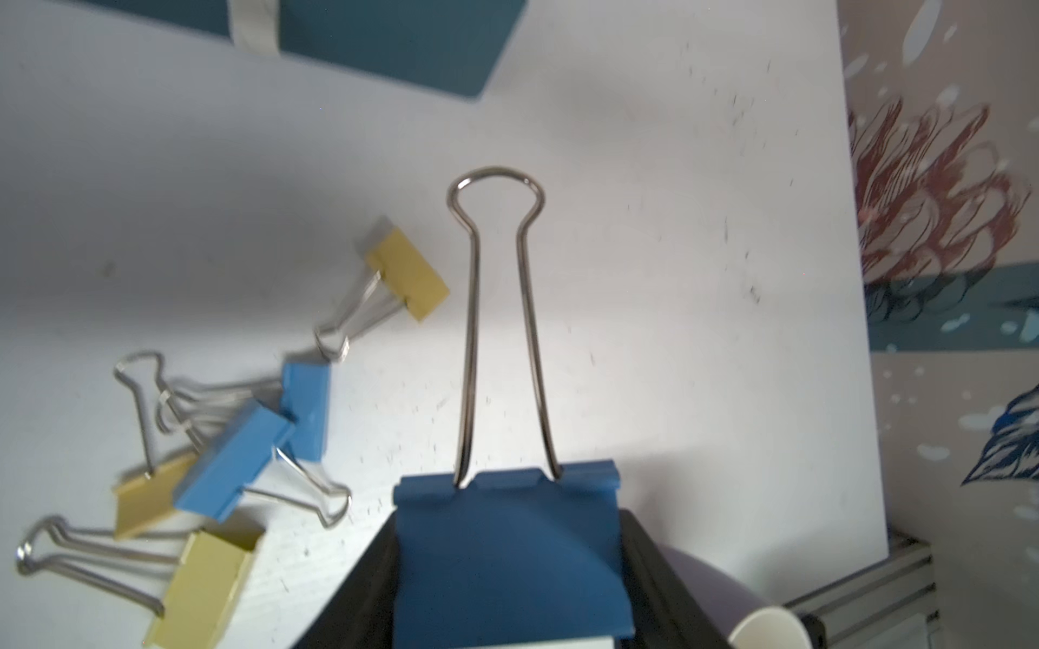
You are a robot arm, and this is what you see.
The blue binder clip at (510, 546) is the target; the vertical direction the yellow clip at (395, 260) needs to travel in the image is down.
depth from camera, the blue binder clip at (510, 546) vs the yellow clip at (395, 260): closer
